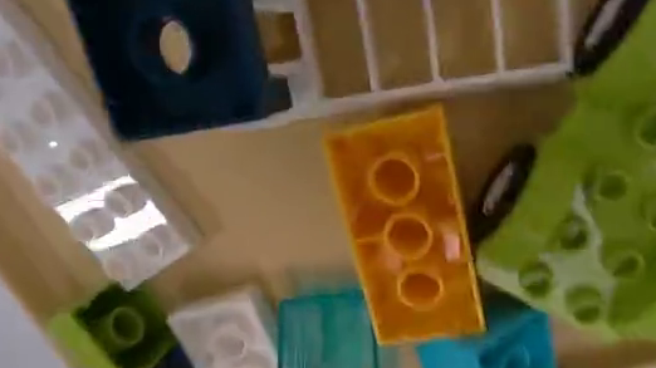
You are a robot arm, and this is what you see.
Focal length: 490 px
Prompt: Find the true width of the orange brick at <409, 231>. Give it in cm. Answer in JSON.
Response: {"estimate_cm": 3.2}

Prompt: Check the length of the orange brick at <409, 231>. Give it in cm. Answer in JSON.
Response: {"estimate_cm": 6.5}

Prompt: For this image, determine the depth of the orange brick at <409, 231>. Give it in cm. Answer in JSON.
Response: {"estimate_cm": 13.5}

